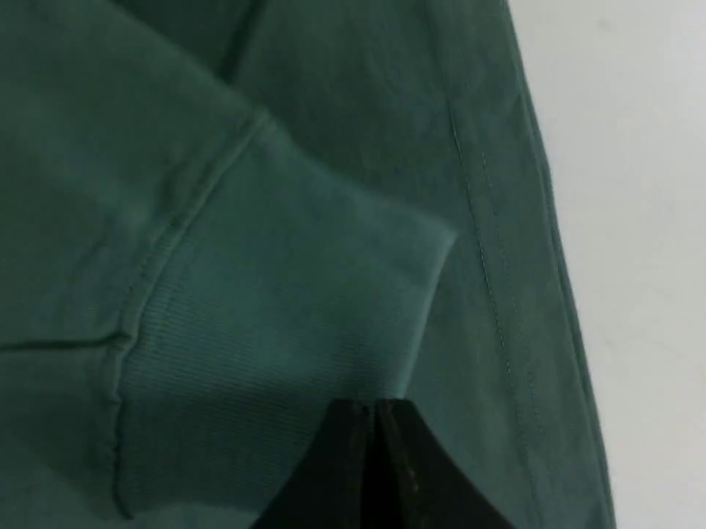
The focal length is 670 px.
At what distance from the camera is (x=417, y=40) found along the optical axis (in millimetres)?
206

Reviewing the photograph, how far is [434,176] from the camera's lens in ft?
0.696

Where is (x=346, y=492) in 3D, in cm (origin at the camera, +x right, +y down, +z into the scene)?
(-0.1, 2.9, 8.4)

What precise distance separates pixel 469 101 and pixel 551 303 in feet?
0.241

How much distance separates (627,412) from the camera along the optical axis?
23.9 cm

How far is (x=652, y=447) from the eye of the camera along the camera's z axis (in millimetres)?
242

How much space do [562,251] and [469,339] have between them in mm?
43

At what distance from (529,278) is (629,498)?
0.095m

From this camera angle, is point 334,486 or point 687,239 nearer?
point 334,486

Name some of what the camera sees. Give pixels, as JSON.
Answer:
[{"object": "ribbed cuff", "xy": [276, 331]}]

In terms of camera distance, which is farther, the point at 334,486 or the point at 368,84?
the point at 368,84

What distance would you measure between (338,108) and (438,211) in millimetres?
45

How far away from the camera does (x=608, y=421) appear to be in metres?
0.240

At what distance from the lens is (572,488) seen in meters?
0.240

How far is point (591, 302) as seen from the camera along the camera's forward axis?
0.757ft

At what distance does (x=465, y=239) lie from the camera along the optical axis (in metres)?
0.217

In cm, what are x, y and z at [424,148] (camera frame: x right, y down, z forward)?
(2.3, -3.7, 21.1)
